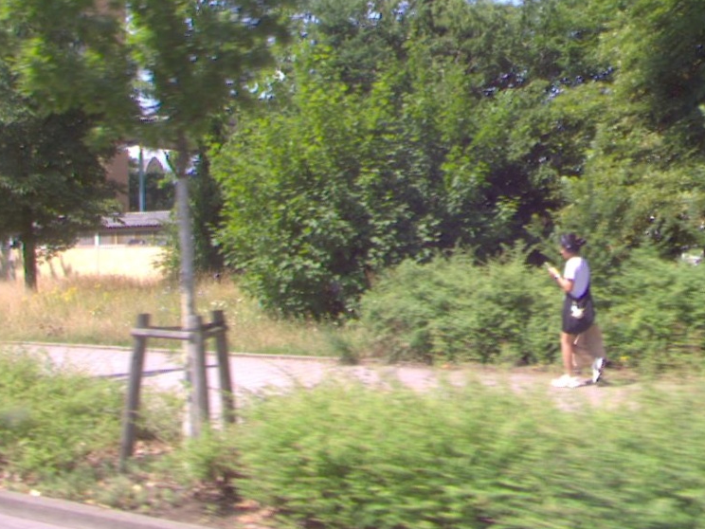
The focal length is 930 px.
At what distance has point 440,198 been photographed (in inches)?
850

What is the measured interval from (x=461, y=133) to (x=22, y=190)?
13027mm

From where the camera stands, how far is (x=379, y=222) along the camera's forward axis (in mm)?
16709

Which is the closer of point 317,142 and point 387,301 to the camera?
point 387,301

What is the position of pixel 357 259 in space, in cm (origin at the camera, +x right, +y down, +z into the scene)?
(15, -10, 1824)

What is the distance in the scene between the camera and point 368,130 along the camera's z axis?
17193mm

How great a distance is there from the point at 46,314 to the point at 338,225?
6797 millimetres

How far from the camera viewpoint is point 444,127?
66.6ft

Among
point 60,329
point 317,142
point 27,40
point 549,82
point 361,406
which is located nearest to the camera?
point 361,406

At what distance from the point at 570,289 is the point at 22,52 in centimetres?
560

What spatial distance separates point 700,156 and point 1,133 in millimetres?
18863

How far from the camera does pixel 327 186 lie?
57.8ft

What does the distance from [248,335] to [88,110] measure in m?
8.47

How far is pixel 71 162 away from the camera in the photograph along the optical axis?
91.6 ft

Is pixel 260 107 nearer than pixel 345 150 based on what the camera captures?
Yes

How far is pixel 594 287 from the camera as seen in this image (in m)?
9.74

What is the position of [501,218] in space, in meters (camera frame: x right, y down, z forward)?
(3.10, -0.92, 18.91)

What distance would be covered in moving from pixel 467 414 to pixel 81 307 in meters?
17.0

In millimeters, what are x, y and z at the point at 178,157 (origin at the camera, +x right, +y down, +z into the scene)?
(-1196, -723, 6813)

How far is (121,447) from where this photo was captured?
25.6 feet

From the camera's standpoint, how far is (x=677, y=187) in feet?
62.5

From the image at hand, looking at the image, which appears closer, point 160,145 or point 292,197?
point 160,145

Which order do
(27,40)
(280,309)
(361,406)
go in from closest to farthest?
(361,406) → (27,40) → (280,309)
